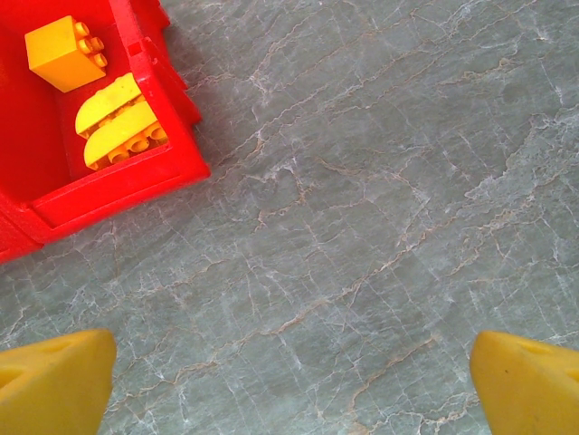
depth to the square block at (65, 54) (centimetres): 25
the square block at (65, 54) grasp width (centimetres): 5
